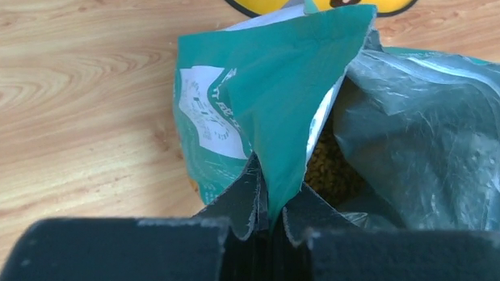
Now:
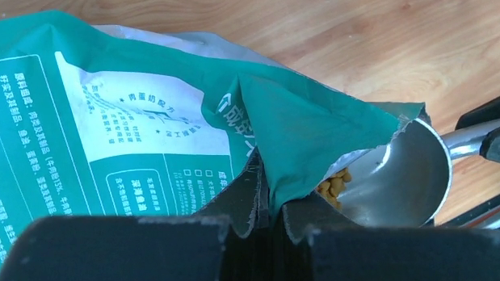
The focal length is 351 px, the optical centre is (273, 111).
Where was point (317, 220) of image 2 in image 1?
on the gripper
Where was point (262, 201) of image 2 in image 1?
on the gripper
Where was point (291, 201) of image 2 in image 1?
on the gripper
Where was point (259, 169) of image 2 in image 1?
on the gripper
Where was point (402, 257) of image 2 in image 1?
on the gripper
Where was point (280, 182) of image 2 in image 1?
on the gripper
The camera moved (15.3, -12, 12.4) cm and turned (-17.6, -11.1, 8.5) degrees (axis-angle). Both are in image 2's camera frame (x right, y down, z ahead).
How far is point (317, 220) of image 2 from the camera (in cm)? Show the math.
In image 1: it moves with the camera, so can't triangulate
Estimated depth ≈ 7.5 cm
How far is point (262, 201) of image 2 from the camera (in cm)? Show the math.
In image 1: it moves with the camera, so can't triangulate
Estimated depth ≈ 8.8 cm
